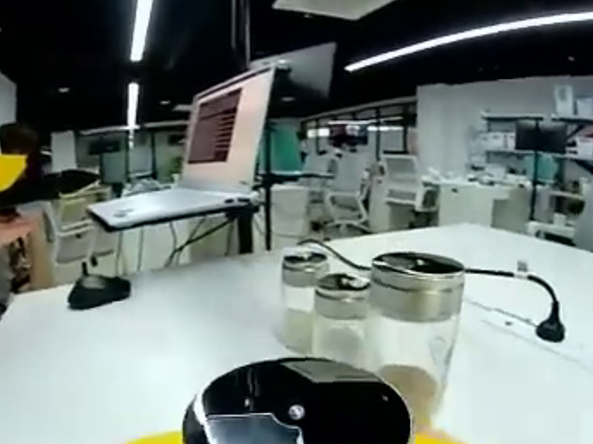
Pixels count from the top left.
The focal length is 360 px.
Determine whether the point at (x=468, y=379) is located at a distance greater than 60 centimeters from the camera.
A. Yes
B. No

B

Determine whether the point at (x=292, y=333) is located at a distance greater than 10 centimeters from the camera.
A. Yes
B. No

A

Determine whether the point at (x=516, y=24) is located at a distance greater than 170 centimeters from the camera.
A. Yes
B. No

A

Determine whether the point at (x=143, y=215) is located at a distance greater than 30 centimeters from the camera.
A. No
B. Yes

B

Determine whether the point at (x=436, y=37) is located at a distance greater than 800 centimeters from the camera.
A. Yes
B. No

B

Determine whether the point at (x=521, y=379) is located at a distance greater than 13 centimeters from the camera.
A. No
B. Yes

B

